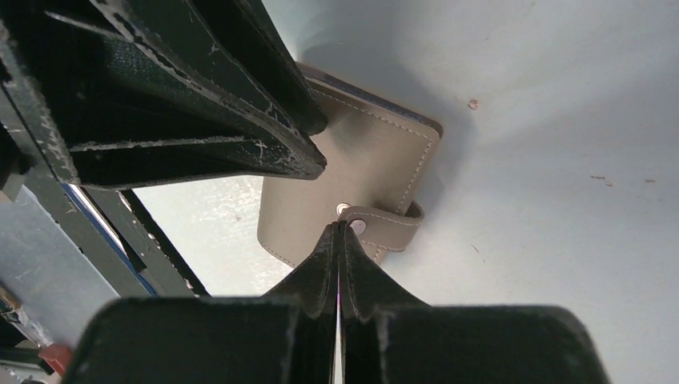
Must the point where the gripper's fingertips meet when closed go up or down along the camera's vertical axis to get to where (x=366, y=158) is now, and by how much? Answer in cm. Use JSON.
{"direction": "up", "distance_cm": 3.1}

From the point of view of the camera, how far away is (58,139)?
3.19 inches

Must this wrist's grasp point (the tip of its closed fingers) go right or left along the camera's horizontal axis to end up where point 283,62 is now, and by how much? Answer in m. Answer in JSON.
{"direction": "left", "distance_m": 0.018}

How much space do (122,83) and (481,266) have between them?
16.9 centimetres

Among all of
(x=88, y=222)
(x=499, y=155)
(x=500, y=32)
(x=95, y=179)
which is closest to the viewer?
(x=95, y=179)

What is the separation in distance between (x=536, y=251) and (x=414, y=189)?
2.74 inches

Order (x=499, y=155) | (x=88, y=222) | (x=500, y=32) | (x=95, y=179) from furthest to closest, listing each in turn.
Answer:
(x=88, y=222) → (x=499, y=155) → (x=500, y=32) → (x=95, y=179)

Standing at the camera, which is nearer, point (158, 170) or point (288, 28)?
point (158, 170)

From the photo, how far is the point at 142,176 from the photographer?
0.11 meters

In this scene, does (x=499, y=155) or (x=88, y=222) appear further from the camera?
(x=88, y=222)

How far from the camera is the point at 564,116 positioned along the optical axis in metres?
0.13

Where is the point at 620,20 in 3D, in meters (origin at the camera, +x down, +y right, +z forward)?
(-0.055, 0.089, 0.110)

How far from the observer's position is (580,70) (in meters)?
0.12

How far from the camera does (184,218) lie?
0.25 m

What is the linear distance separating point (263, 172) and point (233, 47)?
0.04 meters

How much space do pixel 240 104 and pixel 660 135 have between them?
14.3 centimetres

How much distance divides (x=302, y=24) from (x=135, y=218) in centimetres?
21.8

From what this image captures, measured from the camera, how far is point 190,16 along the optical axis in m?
0.07

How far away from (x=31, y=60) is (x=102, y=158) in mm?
46

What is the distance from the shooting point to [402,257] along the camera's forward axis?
194 millimetres

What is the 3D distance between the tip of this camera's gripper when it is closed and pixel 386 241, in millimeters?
23

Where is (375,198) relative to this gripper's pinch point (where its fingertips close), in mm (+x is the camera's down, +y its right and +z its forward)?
(-14, 16, 5)

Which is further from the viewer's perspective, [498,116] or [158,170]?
[498,116]

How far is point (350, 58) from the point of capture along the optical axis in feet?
0.49

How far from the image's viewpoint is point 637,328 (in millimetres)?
161

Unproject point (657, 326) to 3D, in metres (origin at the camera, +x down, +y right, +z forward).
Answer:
(0.062, 0.145, 0.158)

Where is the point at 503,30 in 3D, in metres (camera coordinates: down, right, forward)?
(-0.058, 0.058, 0.123)
